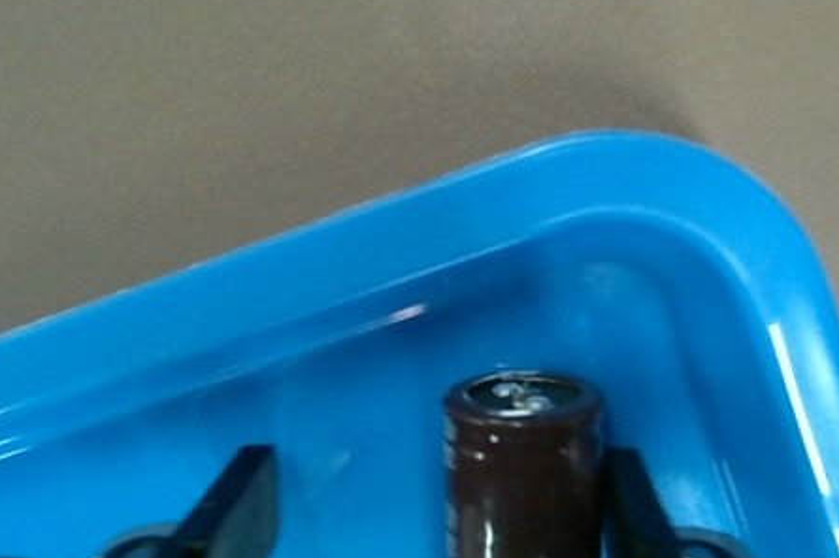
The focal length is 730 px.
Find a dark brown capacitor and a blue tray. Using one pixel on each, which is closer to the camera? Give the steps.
Dark brown capacitor: at (523, 428), depth ≈ 12.1 cm
Blue tray: at (619, 259), depth ≈ 14.3 cm
Compare the depths: 12.1 < 14.3
Closer: dark brown capacitor
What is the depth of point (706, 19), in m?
0.144
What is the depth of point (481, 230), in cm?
11.9
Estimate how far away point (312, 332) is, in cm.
15.2
